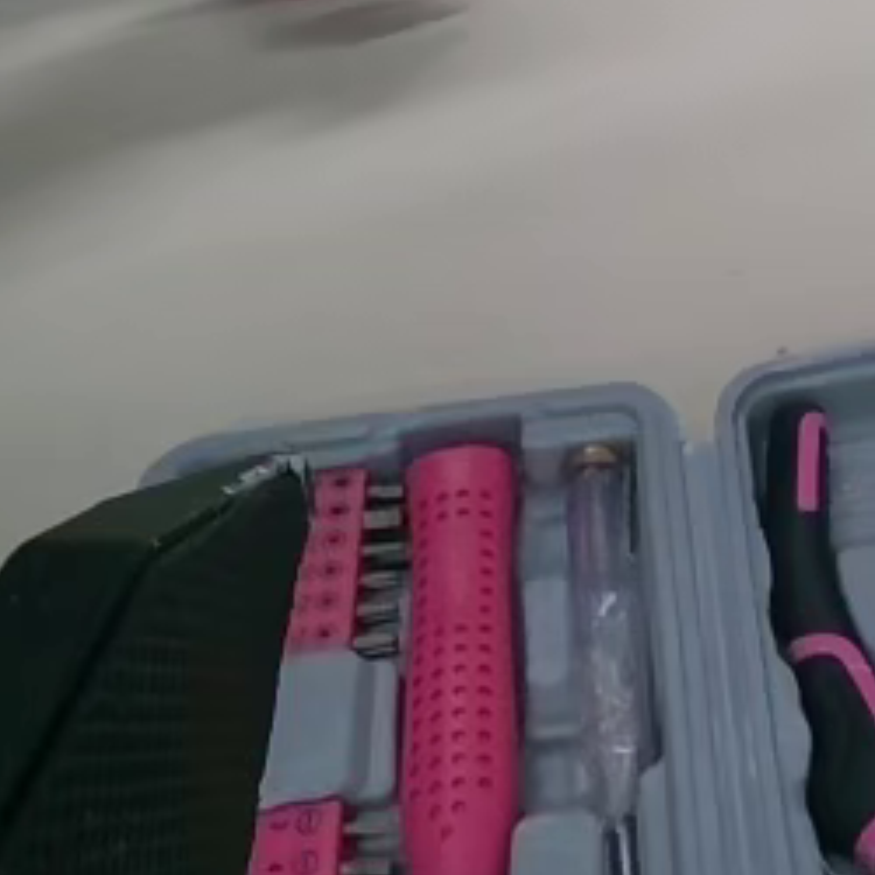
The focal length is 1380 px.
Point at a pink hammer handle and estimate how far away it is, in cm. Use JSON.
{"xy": [463, 495], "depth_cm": 29.9}
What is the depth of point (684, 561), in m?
0.284
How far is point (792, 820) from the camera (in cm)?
24.7
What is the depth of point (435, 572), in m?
0.286
